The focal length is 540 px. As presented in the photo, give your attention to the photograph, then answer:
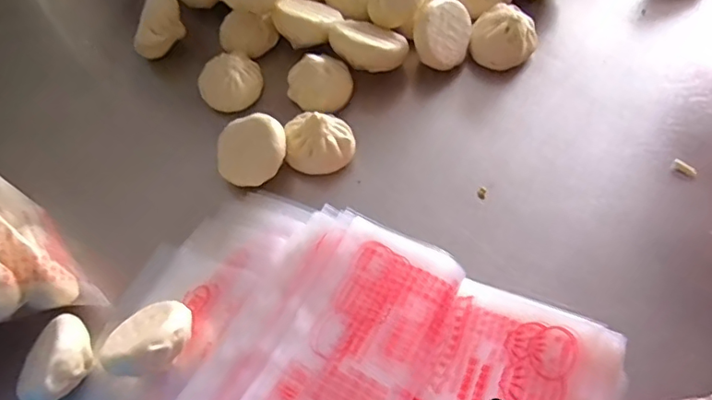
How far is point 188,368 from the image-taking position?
47.3 centimetres

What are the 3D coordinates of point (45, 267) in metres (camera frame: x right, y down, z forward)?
(-0.271, 0.059, 0.474)

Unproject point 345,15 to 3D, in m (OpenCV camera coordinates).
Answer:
(-0.013, -0.228, 0.667)

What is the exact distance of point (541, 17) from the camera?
0.68m

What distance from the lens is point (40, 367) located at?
44.4 cm

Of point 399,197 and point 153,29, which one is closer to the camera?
point 399,197

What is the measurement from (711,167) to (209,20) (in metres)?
0.61

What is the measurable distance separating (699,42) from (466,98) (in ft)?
0.96

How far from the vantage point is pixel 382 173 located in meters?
0.58

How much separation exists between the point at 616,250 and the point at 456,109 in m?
0.23

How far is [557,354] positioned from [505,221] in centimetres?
14.0

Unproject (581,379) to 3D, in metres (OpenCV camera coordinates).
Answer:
(0.187, 0.149, 0.449)

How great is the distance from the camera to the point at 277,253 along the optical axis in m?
0.51

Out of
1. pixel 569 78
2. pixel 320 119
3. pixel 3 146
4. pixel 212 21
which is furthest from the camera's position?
pixel 3 146

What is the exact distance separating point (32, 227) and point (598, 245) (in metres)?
0.53

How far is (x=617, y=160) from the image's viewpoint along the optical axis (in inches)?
22.46

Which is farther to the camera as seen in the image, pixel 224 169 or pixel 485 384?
pixel 224 169

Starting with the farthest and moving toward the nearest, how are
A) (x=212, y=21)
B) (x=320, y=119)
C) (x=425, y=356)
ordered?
(x=212, y=21), (x=320, y=119), (x=425, y=356)

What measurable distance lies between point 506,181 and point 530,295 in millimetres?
127

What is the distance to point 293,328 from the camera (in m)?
0.47

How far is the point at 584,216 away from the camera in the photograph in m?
0.55

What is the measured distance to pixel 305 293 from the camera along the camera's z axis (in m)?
0.48
